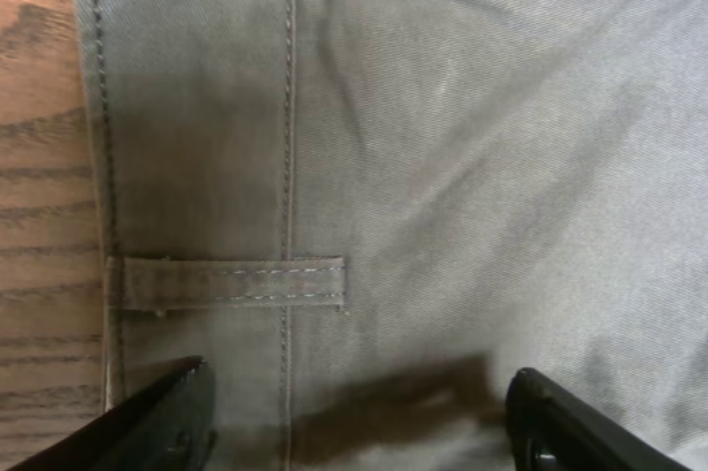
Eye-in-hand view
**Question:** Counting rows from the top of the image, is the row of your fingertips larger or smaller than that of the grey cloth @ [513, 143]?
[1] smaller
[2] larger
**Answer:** [2]

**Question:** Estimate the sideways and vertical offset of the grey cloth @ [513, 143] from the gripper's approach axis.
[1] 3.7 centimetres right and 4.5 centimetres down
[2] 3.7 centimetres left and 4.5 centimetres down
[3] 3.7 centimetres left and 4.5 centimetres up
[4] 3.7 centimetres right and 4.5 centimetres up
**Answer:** [4]

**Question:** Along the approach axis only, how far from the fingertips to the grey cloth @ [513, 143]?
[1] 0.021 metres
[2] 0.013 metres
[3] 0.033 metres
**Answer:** [3]

